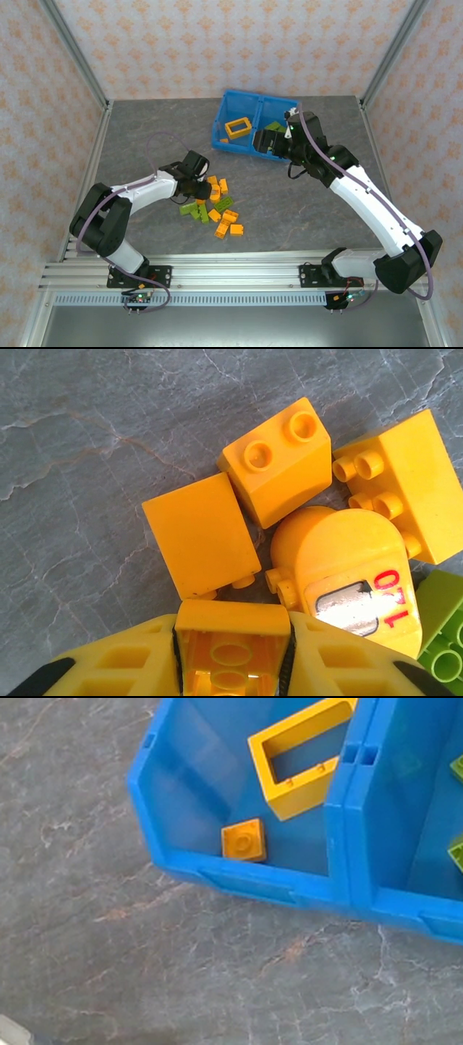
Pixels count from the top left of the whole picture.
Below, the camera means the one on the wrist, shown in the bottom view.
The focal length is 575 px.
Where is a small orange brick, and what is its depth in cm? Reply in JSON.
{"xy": [243, 840], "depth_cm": 43.7}
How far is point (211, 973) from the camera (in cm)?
42.5
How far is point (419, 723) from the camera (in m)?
0.347
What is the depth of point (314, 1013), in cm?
38.1
